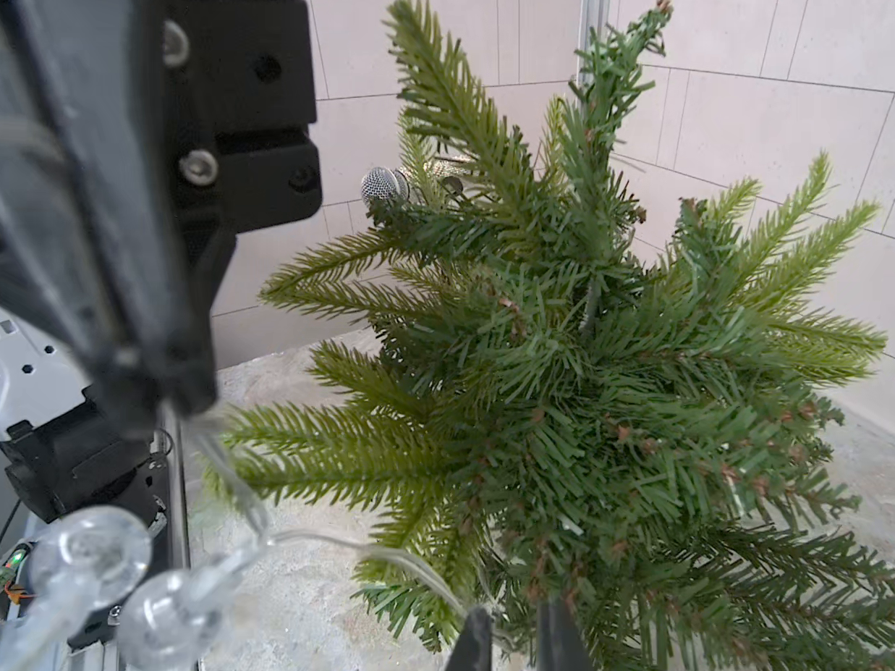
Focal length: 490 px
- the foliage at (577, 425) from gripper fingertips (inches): 3.5
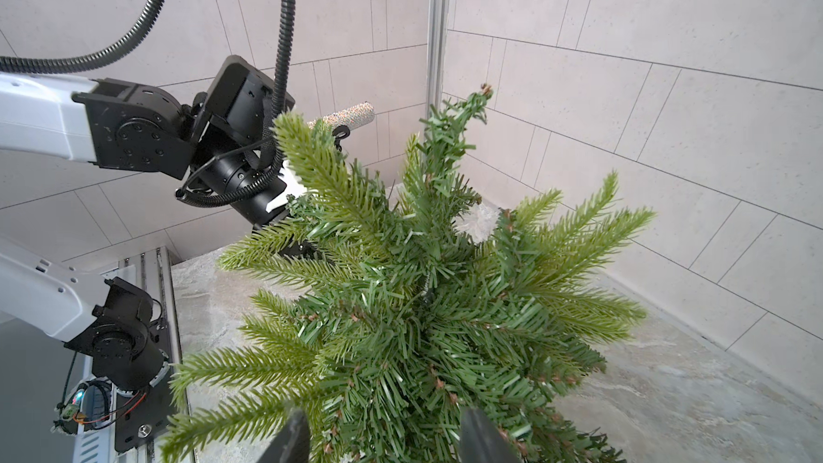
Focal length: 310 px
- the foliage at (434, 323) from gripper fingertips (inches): 4.5
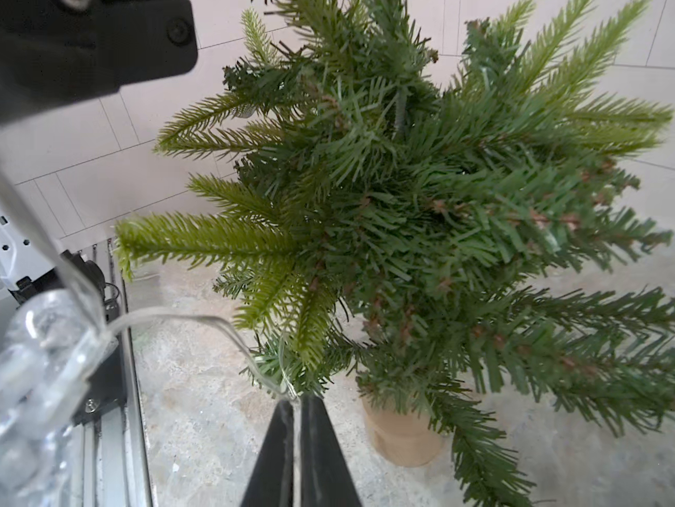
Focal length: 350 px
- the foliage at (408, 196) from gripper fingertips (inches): 3.9
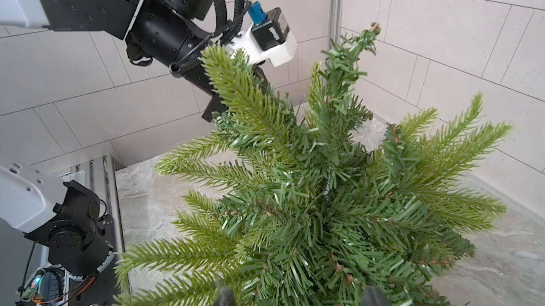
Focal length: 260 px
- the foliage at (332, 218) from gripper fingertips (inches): 4.5
